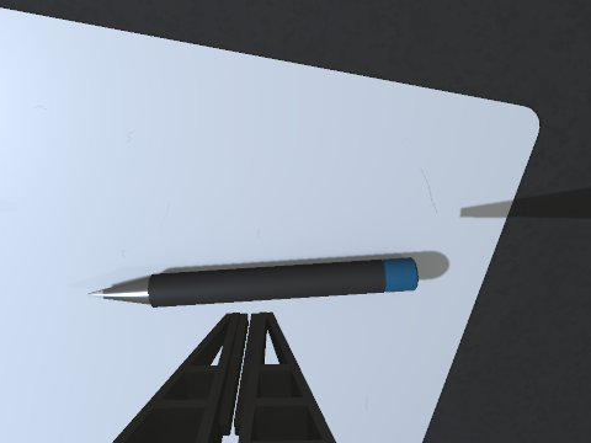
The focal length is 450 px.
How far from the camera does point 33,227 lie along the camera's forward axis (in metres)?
0.193

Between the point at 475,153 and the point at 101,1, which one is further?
the point at 475,153

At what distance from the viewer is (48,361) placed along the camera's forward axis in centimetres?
22.0

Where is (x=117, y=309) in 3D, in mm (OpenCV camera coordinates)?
(-82, 41, 209)

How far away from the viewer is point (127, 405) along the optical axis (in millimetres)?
231

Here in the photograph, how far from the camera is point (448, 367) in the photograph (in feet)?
0.737

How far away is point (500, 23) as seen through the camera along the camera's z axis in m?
0.166

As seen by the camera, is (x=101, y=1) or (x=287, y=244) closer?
(x=101, y=1)

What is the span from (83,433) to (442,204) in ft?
0.709

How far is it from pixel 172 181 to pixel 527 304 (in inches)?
6.79

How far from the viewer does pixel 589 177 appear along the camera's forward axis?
0.189 metres

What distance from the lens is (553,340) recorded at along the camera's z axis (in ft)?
0.723

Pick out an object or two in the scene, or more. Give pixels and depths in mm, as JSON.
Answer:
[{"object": "marker", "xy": [267, 283], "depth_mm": 190}]

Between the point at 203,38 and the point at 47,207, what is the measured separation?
0.096m

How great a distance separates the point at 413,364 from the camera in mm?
224

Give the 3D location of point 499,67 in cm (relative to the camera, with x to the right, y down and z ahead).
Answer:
(7.8, -5.9, 17.1)
